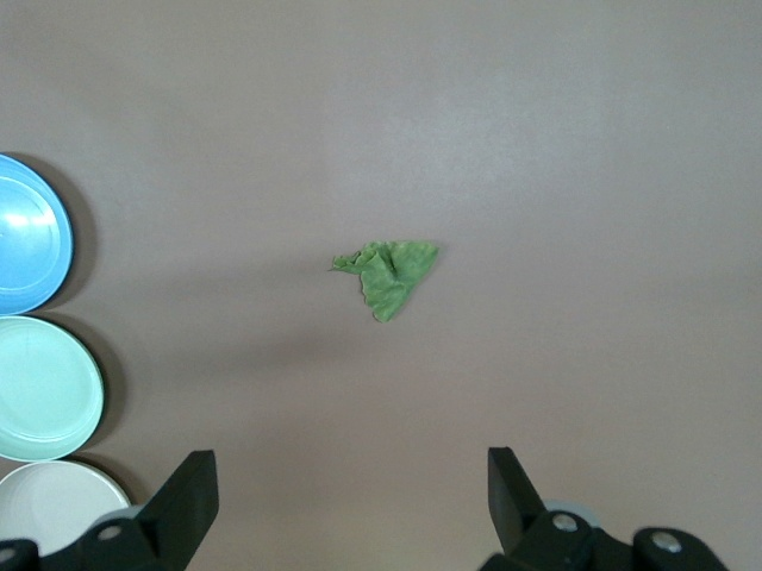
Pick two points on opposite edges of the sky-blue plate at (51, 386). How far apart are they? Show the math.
True size ~ 18.1 cm
Edge pixels: (51, 324), (51, 459)
Apparent size = 459 - 324 = 135 px
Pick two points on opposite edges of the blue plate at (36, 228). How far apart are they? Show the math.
True size ~ 16.3 cm
Edge pixels: (36, 174), (36, 307)
Apparent size = 307 - 174 = 133 px
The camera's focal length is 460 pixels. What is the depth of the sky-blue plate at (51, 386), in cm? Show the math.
Depth = focal length * true size / apparent size = 460 * 18.1 / 135 = 61.7 cm
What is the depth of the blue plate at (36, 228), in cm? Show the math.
Depth = focal length * true size / apparent size = 460 * 16.3 / 133 = 56.4 cm
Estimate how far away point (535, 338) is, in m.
0.595
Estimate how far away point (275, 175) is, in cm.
55.9
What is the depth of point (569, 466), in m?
0.627
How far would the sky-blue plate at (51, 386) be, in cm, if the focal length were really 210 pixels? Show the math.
Depth = focal length * true size / apparent size = 210 * 18.1 / 135 = 28.2 cm
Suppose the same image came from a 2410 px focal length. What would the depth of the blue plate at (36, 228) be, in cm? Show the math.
Depth = focal length * true size / apparent size = 2410 * 16.3 / 133 = 295.4 cm
